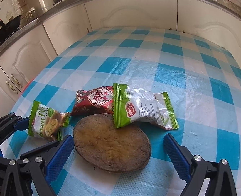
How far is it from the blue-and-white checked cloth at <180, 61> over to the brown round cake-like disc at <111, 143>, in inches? about 8.4 inches
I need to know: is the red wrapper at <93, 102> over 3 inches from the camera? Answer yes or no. yes
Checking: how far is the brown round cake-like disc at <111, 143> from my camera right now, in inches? about 4.0 inches
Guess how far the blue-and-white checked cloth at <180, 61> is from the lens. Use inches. about 8.0 inches
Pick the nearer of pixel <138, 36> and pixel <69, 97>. pixel <69, 97>
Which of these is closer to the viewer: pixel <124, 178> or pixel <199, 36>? pixel <124, 178>
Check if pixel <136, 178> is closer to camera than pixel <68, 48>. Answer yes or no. yes
